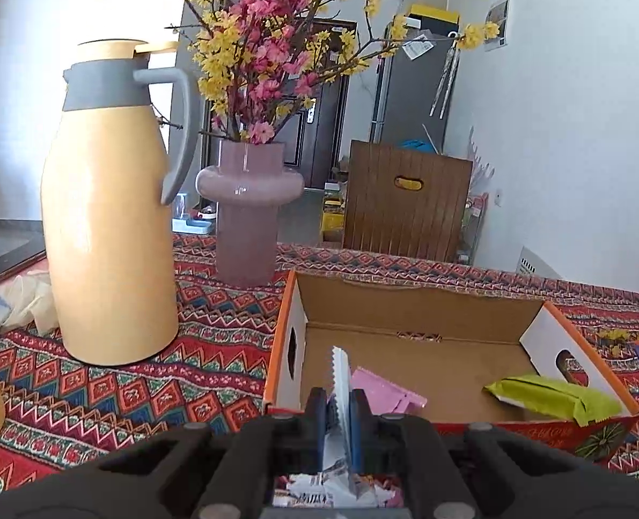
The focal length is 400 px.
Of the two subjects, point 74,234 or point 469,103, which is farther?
point 469,103

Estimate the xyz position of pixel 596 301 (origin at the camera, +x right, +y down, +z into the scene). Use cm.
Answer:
(56.1, 7.2, 66.9)

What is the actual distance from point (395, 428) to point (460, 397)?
0.321 metres

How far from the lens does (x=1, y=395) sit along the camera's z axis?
281 mm

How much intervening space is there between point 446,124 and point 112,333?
10.057ft

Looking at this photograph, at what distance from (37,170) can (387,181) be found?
2890 mm

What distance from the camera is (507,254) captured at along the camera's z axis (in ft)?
5.697

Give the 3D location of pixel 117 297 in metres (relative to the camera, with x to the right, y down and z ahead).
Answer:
(-0.188, 0.031, 0.339)

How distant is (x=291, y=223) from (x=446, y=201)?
93.34 inches

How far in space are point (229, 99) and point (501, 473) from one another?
19.42 inches

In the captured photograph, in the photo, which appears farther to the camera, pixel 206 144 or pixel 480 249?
pixel 206 144

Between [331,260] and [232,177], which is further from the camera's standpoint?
[331,260]

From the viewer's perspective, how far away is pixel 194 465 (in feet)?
0.250

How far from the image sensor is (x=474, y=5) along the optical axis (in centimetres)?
233.6

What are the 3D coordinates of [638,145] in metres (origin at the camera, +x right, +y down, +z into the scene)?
(0.938, -0.372, 0.882)

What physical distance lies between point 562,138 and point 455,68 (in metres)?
1.738

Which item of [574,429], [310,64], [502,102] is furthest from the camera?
[502,102]

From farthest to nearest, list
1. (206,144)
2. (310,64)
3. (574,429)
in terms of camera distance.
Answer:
(206,144) → (310,64) → (574,429)

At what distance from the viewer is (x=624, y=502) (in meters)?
0.045

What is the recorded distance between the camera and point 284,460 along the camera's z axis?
0.089 m

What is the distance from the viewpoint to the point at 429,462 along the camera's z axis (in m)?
0.073

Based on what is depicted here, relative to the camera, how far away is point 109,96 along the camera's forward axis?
292 mm

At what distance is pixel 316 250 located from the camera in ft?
2.386
